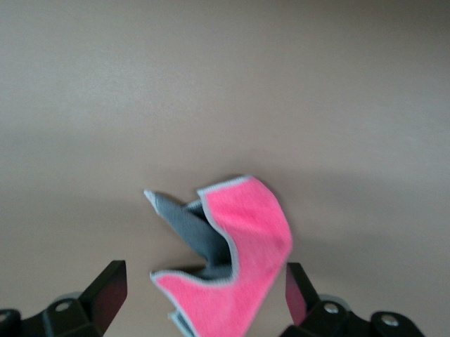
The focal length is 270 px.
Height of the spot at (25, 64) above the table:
0.00 meters
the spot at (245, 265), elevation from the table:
0.04 meters
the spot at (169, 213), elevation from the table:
0.02 meters
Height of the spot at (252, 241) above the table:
0.03 meters
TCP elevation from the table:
0.14 meters
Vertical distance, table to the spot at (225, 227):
0.03 meters
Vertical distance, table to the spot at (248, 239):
0.03 meters
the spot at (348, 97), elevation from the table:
0.00 meters
